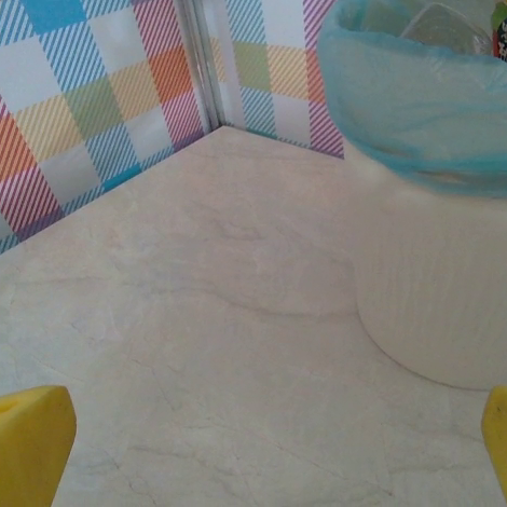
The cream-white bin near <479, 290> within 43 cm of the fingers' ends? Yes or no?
yes
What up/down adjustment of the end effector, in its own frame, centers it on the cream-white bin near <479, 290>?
down: 8.5 cm
